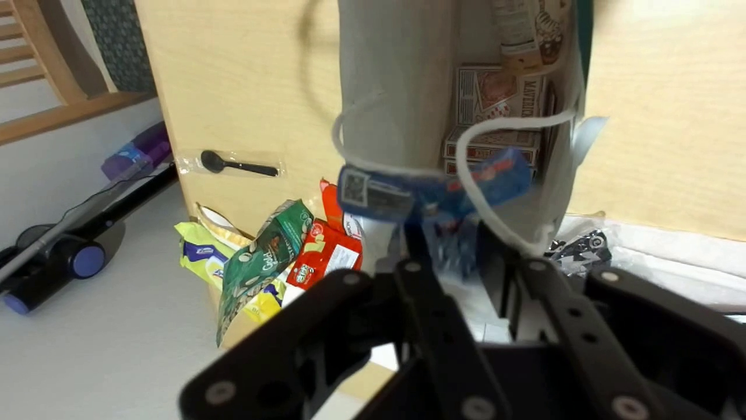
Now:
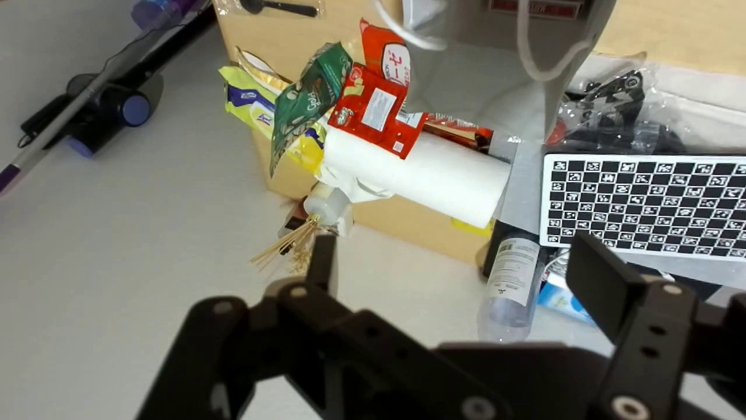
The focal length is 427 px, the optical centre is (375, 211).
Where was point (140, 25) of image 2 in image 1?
[109, 176]
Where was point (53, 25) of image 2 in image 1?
[15, 179]
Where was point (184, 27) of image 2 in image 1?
[154, 178]
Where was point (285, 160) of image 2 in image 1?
[242, 317]
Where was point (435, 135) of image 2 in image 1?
hidden
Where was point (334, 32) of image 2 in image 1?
[295, 190]
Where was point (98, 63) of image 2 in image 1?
[57, 214]
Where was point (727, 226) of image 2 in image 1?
hidden
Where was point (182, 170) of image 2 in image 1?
[129, 326]
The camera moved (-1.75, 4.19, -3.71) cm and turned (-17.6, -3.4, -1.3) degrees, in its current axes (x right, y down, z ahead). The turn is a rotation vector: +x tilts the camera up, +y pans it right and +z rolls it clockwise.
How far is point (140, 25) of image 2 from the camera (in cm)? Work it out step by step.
Same point in image 1: (109, 176)
Lens distortion: small
Corrected for the turn = (109, 176) rotated by (17.6, 3.4, 1.3) degrees = (127, 34)
Disparity in x = 127 - 140 = -13 px
Pixels from centre = 127 - 375 = -248 px
Depth = (focal length × move right - pixels from centre × move ahead) / disparity = (427 × (-1.75) - (-248) × (-3.71)) / (-13) = (-747.25 - 920.08) / (-13) = -1667.33 / (-13) = 128.3 cm
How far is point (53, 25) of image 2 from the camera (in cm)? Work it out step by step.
Same point in image 1: (15, 179)
Lens distortion: small
Corrected for the turn = (15, 179) rotated by (17.6, 3.4, 1.3) degrees = (34, 36)
Disparity in x = 34 - 53 = -19 px
Pixels from centre = 34 - 375 = -341 px
Depth = (focal length × move right - pixels from centre × move ahead) / disparity = (427 × (-1.75) - (-341) × (-3.71)) / (-19) = (-747.25 - 1265.11) / (-19) = -2012.36 / (-19) = 105.9 cm
